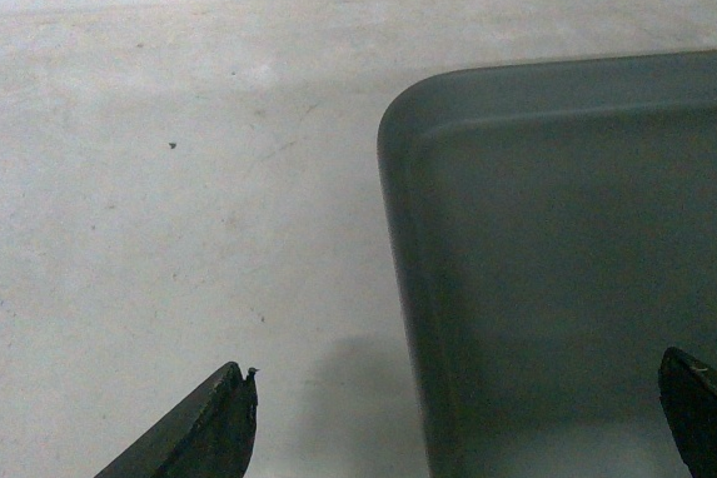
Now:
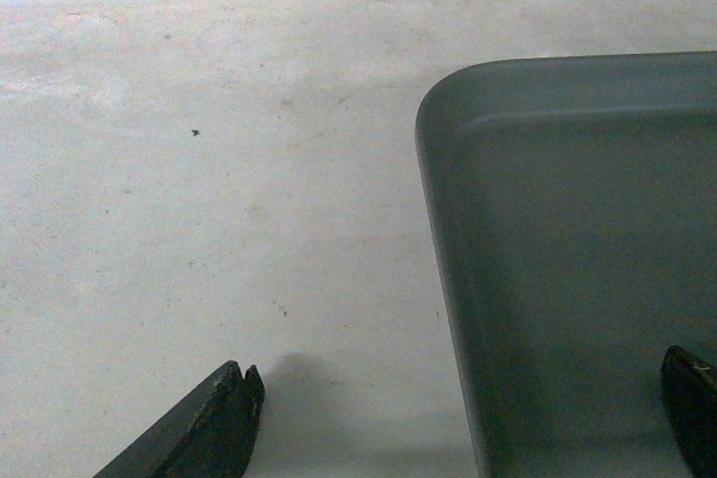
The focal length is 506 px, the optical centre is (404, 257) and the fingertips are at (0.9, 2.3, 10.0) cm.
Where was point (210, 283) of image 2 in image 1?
[194, 293]
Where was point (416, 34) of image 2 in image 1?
[382, 36]
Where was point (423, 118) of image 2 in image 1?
[384, 133]
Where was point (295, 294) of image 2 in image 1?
[272, 301]
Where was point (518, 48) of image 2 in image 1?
[481, 47]
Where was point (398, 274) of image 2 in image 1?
[367, 279]
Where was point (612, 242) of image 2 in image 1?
[573, 242]
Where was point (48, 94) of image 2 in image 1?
[27, 109]
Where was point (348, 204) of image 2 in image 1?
[320, 213]
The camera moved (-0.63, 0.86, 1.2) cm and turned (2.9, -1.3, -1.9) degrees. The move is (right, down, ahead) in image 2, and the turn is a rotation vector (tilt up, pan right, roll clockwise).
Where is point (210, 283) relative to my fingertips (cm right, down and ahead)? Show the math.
Match in image 1: (194, 293)
Lens distortion: small
With the camera's turn undone = (194, 293) rotated by (-2.9, 1.3, 1.9) degrees = (205, 312)
Disparity in y = 312 - 283 = 29 px
Pixels from centre = 312 - 257 = 55 px
Depth = (focal length × move down - pixels from centre × move ahead) / disparity = (506 × 0.86 - 55 × 1.2) / 29 = (435.16 - 66) / 29 = 369.16 / 29 = 12.7 cm
Right of the camera = (x - centre x) × depth / focal length = (210 - 404) × 12.7 / 506 = -4.9 cm
Down from the camera = (y - centre y) × depth / focal length = (283 - 257) × 12.7 / 506 = 0.7 cm
Offset = (right, down, depth) - fingertips = (-4.9, 0.7, 12.7) - (0.9, 2.3, 10.0) = (-5.8, -1.6, 2.7) cm
If I closed now, would that point be between the fingertips? no
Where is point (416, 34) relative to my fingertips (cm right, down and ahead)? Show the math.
Match in image 1: (382, 36)
Lens distortion: small
With the camera's turn undone = (382, 36) rotated by (-2.9, 1.3, 1.9) degrees = (401, 66)
Disparity in y = 66 - 34 = 32 px
Pixels from centre = 66 - 257 = -191 px
Depth = (focal length × move down - pixels from centre × move ahead) / disparity = (506 × 0.86 - (-191) × 1.2) / 32 = (435.16 - (-229.2)) / 32 = 664.36 / 32 = 20.8 cm
Right of the camera = (x - centre x) × depth / focal length = (416 - 404) × 20.8 / 506 = 0.5 cm
Down from the camera = (y - centre y) × depth / focal length = (34 - 257) × 20.8 / 506 = -9.2 cm
Offset = (right, down, depth) - fingertips = (0.5, -9.2, 20.8) - (0.9, 2.3, 10.0) = (-0.4, -11.5, 10.8) cm
If I closed now, would that point be between the fingertips? no
